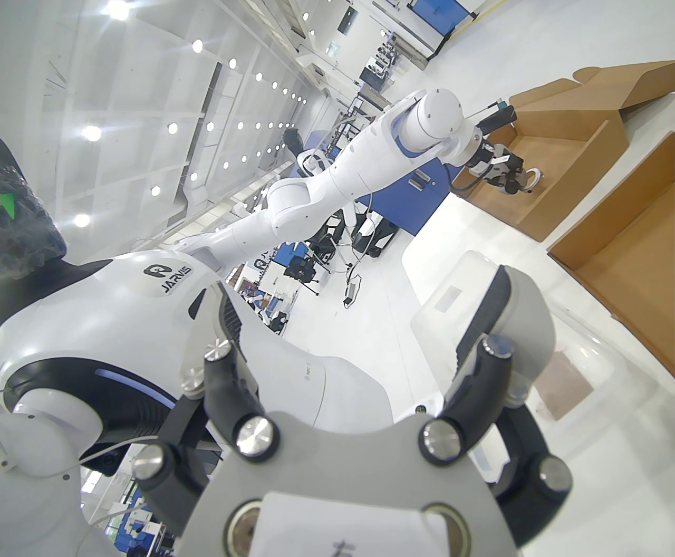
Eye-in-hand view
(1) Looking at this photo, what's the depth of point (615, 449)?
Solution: Point (615, 449) appears at a camera distance of 0.8 feet.
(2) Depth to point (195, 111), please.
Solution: From the viewpoint of this photo, point (195, 111) is 12.5 feet away.
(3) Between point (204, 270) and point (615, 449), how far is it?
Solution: distance from point (615, 449) to point (204, 270) is roughly 1.9 feet
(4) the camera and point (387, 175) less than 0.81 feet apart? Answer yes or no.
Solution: No
